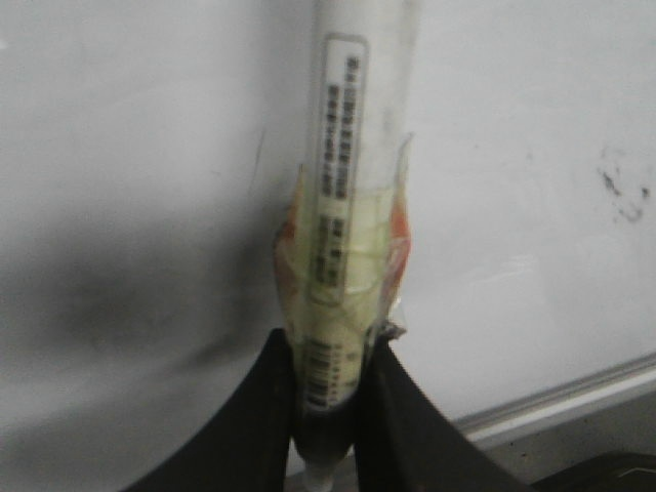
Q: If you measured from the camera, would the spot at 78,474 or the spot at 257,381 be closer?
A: The spot at 257,381
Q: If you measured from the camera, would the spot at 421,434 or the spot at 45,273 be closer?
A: The spot at 421,434
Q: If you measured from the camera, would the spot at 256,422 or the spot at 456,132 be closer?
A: The spot at 256,422
